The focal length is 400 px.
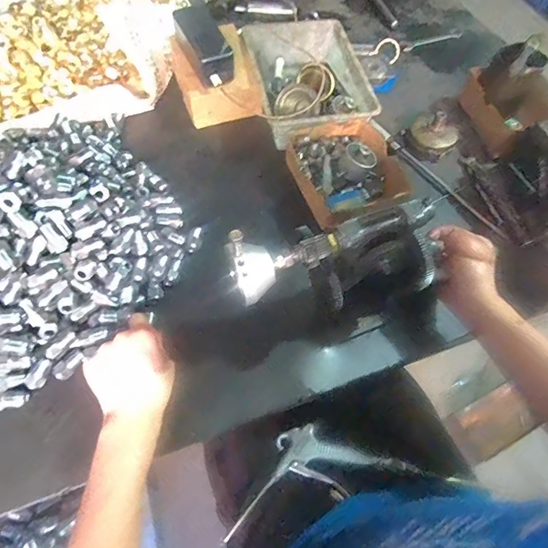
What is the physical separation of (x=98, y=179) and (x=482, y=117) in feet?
1.996

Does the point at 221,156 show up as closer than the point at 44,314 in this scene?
No

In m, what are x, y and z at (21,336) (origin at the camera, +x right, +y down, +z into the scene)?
(-0.270, 0.066, 0.431)

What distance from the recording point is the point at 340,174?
570 millimetres

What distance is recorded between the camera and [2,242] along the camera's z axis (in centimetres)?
42.5

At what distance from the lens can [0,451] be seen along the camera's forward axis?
1.340 ft

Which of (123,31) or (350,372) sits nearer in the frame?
(350,372)

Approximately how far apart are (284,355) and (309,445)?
0.495 ft

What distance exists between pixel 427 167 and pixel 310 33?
0.327 m

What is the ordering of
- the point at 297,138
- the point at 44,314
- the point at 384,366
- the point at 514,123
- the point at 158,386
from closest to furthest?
1. the point at 158,386
2. the point at 44,314
3. the point at 384,366
4. the point at 297,138
5. the point at 514,123

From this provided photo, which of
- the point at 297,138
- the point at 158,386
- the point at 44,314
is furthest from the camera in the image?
the point at 297,138

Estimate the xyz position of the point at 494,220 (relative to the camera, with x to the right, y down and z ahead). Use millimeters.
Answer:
(329, -80, 600)

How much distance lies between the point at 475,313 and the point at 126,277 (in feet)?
1.310

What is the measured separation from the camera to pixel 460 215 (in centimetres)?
61.1

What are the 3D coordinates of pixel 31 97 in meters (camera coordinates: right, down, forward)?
(-0.374, -0.272, 0.622)

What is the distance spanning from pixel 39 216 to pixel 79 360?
16.7cm

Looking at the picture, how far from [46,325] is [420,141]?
59.0 centimetres

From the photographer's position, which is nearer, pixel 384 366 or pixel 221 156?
pixel 384 366

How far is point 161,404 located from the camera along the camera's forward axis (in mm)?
382

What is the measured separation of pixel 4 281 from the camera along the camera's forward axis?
0.423 meters

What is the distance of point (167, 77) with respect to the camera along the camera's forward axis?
0.715 meters

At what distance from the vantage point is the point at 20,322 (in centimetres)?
42.1

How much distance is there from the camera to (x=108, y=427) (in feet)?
1.215
